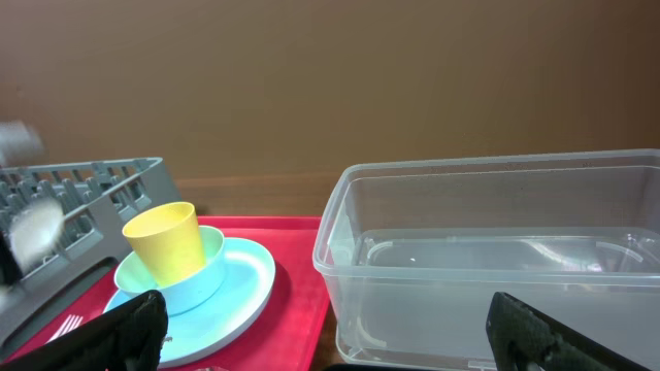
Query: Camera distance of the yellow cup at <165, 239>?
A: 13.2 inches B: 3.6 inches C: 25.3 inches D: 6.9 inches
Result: A
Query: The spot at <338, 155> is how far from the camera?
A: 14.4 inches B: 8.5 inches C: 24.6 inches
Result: C
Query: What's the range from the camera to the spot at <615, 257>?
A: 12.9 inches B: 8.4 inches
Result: A
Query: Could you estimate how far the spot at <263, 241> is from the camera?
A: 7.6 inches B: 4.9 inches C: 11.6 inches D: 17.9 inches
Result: D
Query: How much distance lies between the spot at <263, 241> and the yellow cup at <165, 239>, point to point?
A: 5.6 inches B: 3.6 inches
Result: A
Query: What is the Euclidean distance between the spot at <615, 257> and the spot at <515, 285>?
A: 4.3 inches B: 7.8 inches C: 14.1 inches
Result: B
